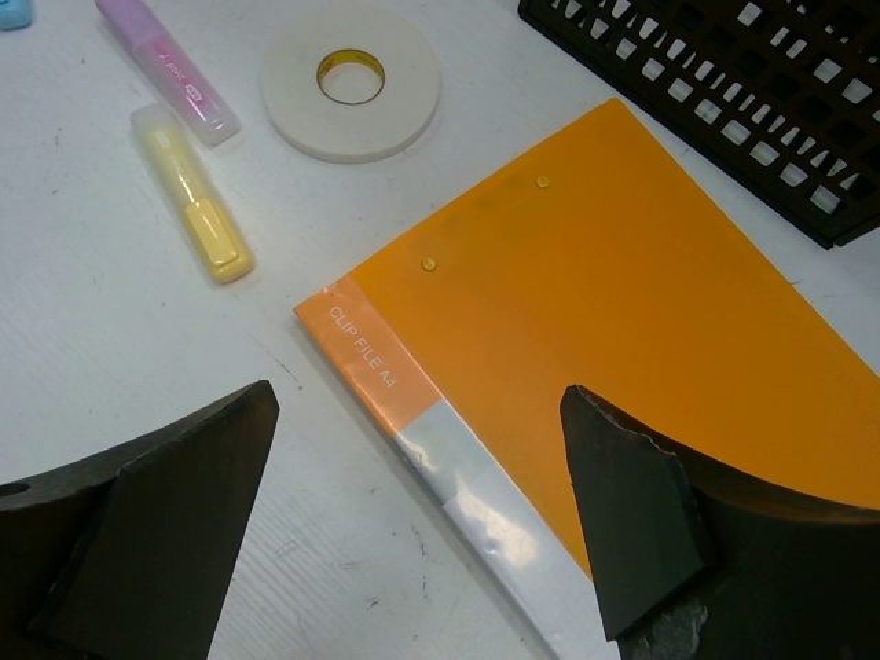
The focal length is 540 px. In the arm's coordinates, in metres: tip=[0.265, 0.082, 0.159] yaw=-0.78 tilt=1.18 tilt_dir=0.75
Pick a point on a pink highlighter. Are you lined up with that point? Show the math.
Pink highlighter: pixel (162, 61)
Going straight down, the gripper lands at: (404, 443)
Gap right in the image ≈ -0.149 m
Gap up in the image ≈ 0.220 m
Image right, in the arm's axes = (cos(yaw), sin(yaw)) = (cos(-0.78), sin(-0.78)) = (0.711, -0.703)
Image up, in the arm's axes = (-sin(yaw), cos(yaw)) = (0.703, 0.711)
Move = gap right * image right + gap up * image up = -0.149 * (0.711, -0.703) + 0.220 * (0.703, 0.711) = (0.049, 0.261) m
New position = tip + move = (0.265, 0.082) + (0.049, 0.261) = (0.314, 0.343) m
Length of the move = sqrt(0.049^2 + 0.261^2) = 0.266 m
Lined up (within 0.02 m)? 0.266 >= 0.02, so no
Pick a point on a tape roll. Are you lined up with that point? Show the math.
Tape roll: pixel (327, 129)
Going straight down, the gripper lands at: (404, 443)
Gap right in the image ≈ -0.051 m
Gap up in the image ≈ 0.185 m
Image right, in the arm's axes = (cos(yaw), sin(yaw)) = (cos(-0.78), sin(-0.78)) = (0.711, -0.703)
Image up, in the arm's axes = (-sin(yaw), cos(yaw)) = (0.703, 0.711)
Move = gap right * image right + gap up * image up = -0.051 * (0.711, -0.703) + 0.185 * (0.703, 0.711) = (0.094, 0.167) m
New position = tip + move = (0.265, 0.082) + (0.094, 0.167) = (0.359, 0.249) m
Length of the move = sqrt(0.094^2 + 0.167^2) = 0.192 m
Lined up (within 0.02 m)? 0.192 >= 0.02, so no
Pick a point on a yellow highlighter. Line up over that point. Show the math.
Yellow highlighter: pixel (175, 164)
Going straight down, the gripper lands at: (404, 443)
Gap right in the image ≈ -0.134 m
Gap up in the image ≈ 0.156 m
Image right, in the arm's axes = (cos(yaw), sin(yaw)) = (cos(-0.78), sin(-0.78)) = (0.711, -0.703)
Image up, in the arm's axes = (-sin(yaw), cos(yaw)) = (0.703, 0.711)
Move = gap right * image right + gap up * image up = -0.134 * (0.711, -0.703) + 0.156 * (0.703, 0.711) = (0.014, 0.205) m
New position = tip + move = (0.265, 0.082) + (0.014, 0.205) = (0.279, 0.287) m
Length of the move = sqrt(0.014^2 + 0.205^2) = 0.205 m
Lined up before moving (within 0.02 m)? 0.205 >= 0.02, so no
